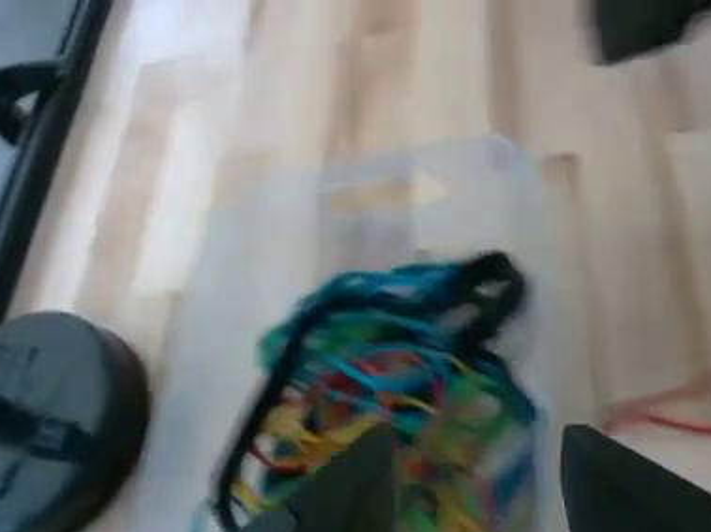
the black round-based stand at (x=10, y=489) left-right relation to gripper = left
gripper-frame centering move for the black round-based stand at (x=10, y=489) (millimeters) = left 209, down 108
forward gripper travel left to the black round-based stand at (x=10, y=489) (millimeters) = 150
